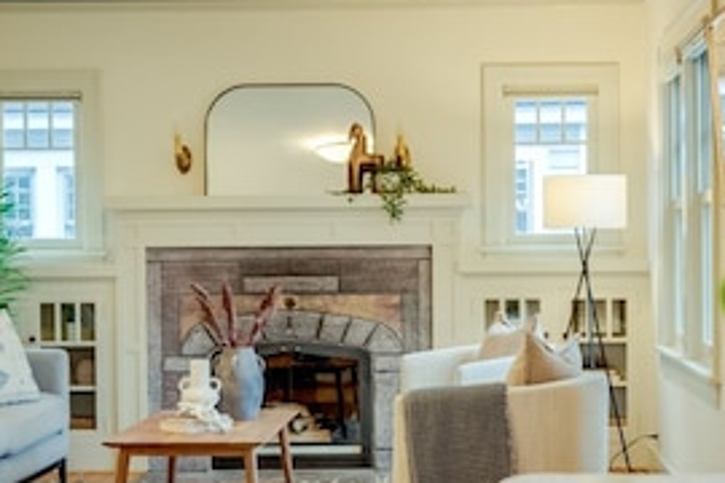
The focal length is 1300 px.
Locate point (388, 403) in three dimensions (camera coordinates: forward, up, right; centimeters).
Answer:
(694, -87, 14)

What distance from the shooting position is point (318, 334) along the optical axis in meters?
7.03

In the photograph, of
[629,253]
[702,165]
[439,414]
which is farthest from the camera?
[629,253]

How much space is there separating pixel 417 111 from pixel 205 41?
121cm

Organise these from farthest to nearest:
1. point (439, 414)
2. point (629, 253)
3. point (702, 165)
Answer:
1. point (629, 253)
2. point (702, 165)
3. point (439, 414)

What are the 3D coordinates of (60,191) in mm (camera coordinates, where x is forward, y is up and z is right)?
(7284, 268, -1650)

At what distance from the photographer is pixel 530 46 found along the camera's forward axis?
23.0 feet

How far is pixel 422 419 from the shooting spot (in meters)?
4.33

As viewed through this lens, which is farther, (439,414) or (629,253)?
(629,253)

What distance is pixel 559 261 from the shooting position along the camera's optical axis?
694cm

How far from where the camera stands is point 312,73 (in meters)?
7.11

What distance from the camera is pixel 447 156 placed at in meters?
7.05

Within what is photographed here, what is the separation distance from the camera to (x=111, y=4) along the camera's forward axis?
283 inches

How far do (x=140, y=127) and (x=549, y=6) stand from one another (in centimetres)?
230

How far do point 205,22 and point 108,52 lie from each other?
1.81 feet

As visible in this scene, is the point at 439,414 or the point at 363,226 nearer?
the point at 439,414

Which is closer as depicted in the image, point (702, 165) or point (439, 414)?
point (439, 414)

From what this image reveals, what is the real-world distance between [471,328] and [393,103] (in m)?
1.29

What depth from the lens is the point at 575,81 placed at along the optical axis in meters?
7.00

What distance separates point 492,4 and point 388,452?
2.47m

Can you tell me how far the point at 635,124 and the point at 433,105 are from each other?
1.09 meters

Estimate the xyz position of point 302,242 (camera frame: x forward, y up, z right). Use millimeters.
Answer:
(7003, -9, -319)

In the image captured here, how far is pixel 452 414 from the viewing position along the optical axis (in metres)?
4.34
